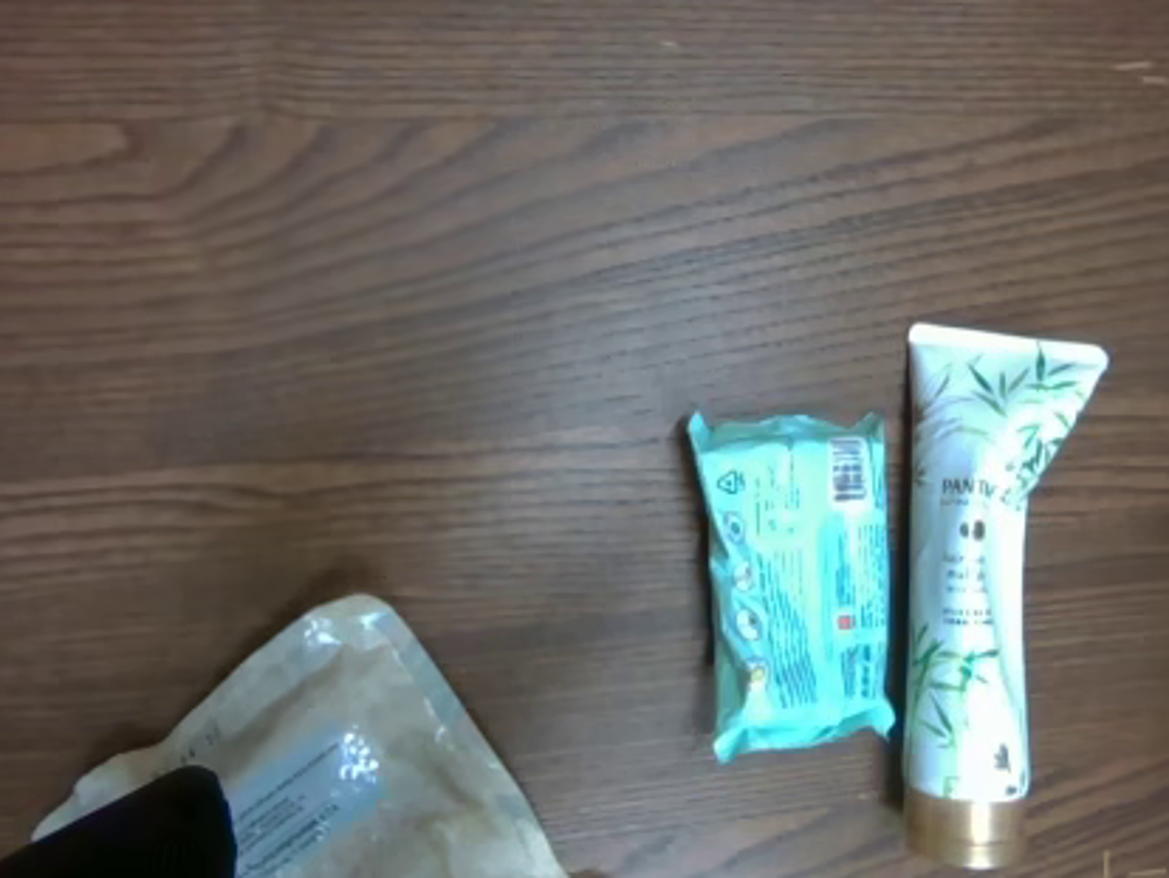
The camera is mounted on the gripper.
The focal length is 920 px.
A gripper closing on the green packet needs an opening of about 6.9 cm.
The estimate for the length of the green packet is 12.4 cm.
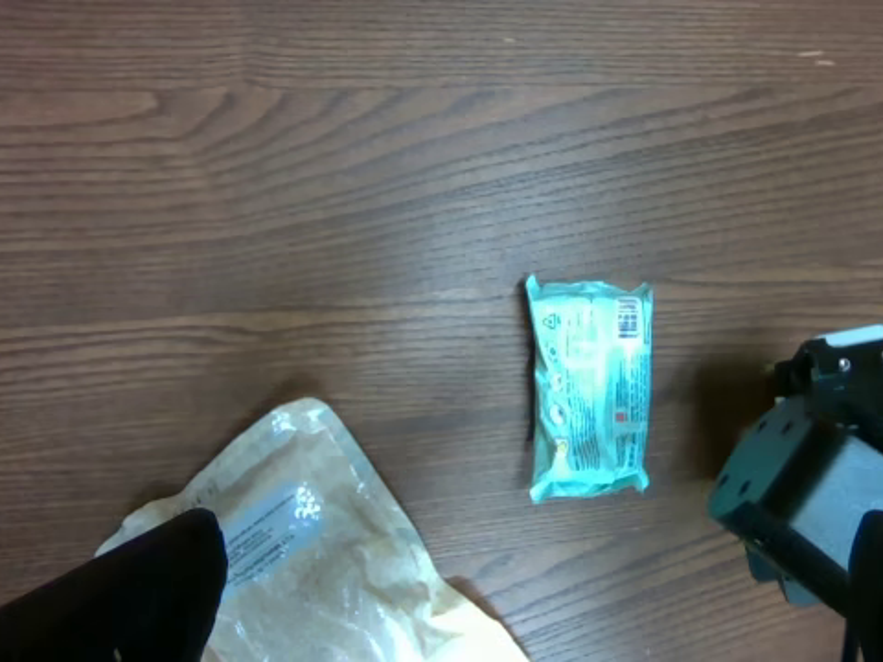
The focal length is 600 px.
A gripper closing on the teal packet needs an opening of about 6.8 cm.
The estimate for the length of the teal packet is 12.6 cm.
